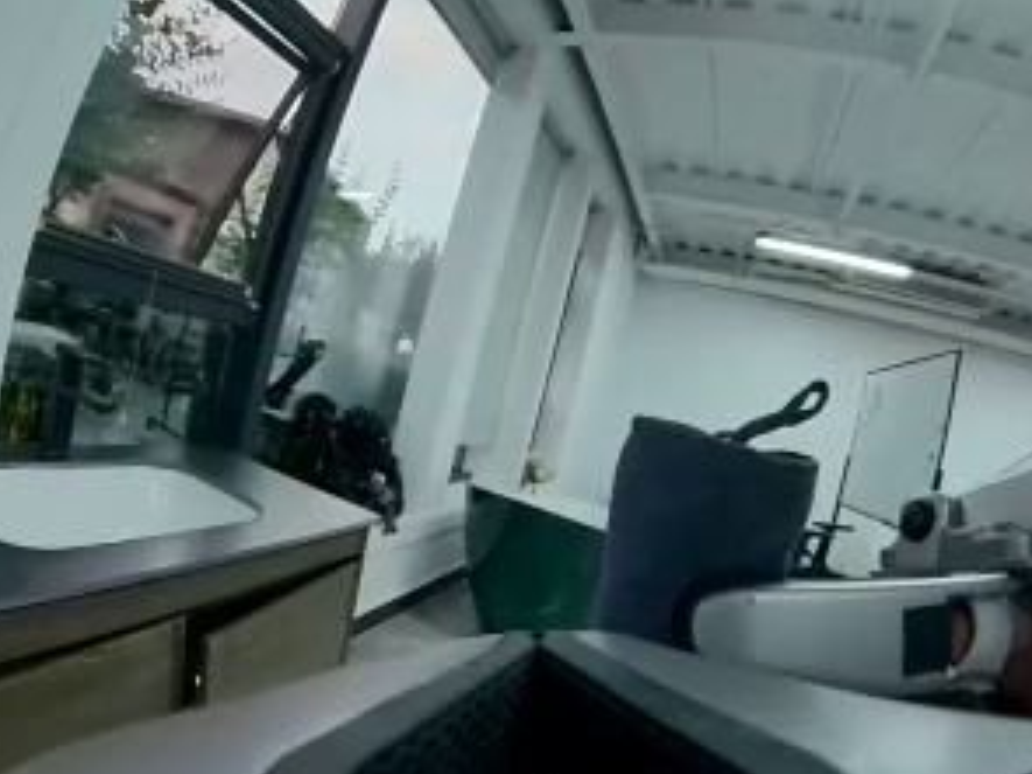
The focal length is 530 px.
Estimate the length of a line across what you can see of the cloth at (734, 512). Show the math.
Actual size ~ 5.9 cm
Edge pixels: (610, 494), (807, 523)
Size in the image = sqrt((807 - 610)**2 + (523 - 494)**2) = 199 px
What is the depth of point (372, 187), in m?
2.011
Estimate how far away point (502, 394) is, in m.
3.210
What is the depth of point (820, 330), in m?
4.078
